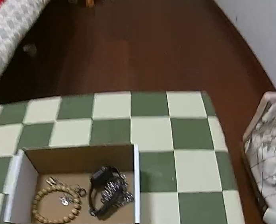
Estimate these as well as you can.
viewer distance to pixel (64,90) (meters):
1.234
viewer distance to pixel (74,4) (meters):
2.132
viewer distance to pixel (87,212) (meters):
0.347
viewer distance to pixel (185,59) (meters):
1.420
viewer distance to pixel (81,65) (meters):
1.385
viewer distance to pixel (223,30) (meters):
1.724
